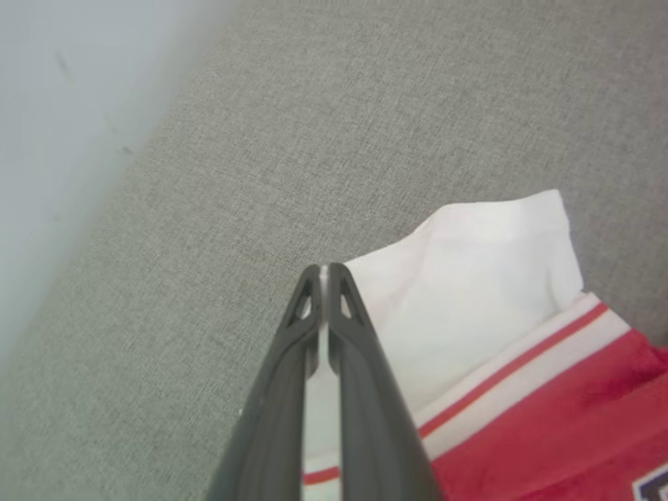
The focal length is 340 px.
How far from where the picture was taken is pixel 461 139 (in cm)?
16.5

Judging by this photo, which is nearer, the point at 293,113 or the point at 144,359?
the point at 144,359

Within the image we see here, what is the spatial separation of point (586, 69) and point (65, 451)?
0.32 metres

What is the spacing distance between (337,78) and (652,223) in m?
0.16

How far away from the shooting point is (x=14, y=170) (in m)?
0.26

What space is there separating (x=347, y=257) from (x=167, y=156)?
13.2cm

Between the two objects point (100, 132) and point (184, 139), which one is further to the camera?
point (100, 132)

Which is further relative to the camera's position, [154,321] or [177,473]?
[154,321]

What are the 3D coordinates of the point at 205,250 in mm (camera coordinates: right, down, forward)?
(-67, 0, 173)

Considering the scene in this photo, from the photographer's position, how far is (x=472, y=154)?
0.529 feet

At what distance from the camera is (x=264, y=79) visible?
0.20m

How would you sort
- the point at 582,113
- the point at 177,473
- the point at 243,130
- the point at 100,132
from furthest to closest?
the point at 100,132 > the point at 243,130 > the point at 582,113 > the point at 177,473

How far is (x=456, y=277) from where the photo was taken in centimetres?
14.8

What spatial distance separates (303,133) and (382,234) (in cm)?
7.3

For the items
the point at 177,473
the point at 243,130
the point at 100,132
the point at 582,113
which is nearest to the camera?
the point at 177,473

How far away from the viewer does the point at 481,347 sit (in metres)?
0.14

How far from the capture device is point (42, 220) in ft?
0.95

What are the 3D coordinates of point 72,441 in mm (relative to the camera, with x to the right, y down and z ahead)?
(-132, 97, 155)

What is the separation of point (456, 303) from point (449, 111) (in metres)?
0.10

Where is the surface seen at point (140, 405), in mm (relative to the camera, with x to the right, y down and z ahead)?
(-93, 75, 153)

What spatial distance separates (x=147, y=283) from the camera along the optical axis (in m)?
0.17

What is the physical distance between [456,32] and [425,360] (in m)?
0.17

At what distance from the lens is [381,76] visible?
0.606 ft
